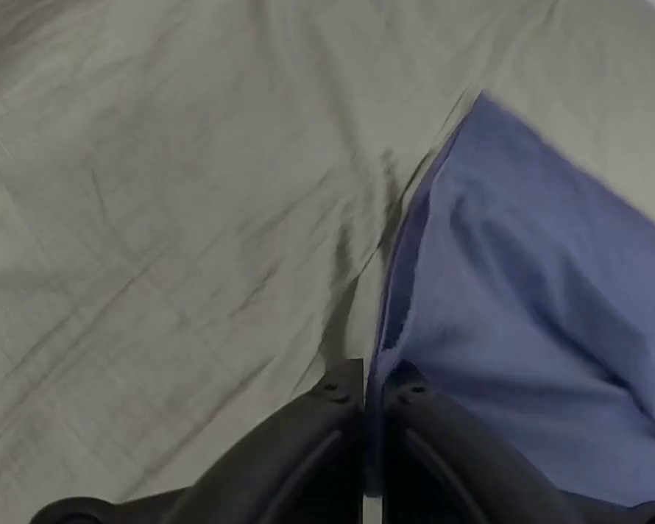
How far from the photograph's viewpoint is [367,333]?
0.237 metres

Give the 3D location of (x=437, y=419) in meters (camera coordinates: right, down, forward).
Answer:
(0.022, 0.034, 0.083)

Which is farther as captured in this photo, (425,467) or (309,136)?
(309,136)

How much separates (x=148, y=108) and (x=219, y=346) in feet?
0.545

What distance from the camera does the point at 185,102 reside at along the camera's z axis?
0.266 m

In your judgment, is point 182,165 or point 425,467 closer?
point 425,467

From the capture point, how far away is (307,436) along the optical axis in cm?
8.2

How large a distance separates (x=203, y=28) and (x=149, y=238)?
0.601 feet

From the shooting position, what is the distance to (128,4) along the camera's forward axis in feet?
0.947

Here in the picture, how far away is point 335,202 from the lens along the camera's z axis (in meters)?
0.262

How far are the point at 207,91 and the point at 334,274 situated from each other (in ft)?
0.516

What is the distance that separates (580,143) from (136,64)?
1.289 feet

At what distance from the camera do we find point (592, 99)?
36.6 cm

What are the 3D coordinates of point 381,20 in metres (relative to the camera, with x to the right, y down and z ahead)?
(0.047, -0.220, 0.337)

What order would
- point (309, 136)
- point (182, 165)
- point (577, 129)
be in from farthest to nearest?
point (577, 129)
point (309, 136)
point (182, 165)

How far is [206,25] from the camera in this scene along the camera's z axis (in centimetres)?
29.4

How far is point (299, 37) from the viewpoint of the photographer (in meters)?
0.308

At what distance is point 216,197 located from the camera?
0.248 metres

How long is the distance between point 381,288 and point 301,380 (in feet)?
0.237

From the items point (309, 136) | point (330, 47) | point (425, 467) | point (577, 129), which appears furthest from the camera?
point (577, 129)

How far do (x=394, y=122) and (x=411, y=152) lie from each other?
28 millimetres

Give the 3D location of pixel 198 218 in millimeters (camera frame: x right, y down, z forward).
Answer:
(-77, -24, 241)

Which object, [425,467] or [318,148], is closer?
[425,467]
